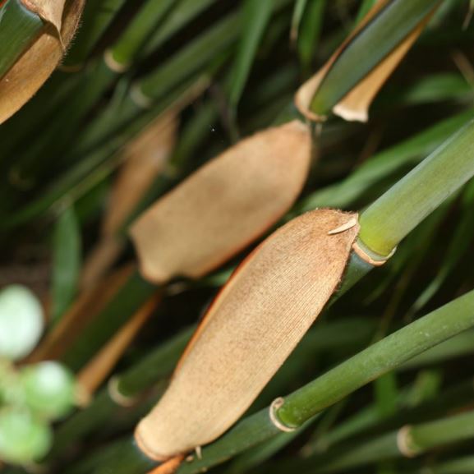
Let me know the depth of the green leaf near <65, 261>.
Answer:
From the lens, the green leaf near <65, 261> is about 82.3cm away.
What's the z-distance of the dried leaf sheath near <249, 333> from the camera?
Answer:
The distance from the camera to the dried leaf sheath near <249, 333> comes out to 53.0cm.
the green bud near <48, 388> or the point at <144, 24> nearer to camera
Answer:
Of the green bud near <48, 388> and the point at <144, 24>, the shallower in depth is the green bud near <48, 388>.
How far off is the green leaf near <65, 261> from the green bud near <48, 388>?
Answer:
A string stretched from the green bud near <48, 388> to the green leaf near <65, 261> would measure 40.5cm.
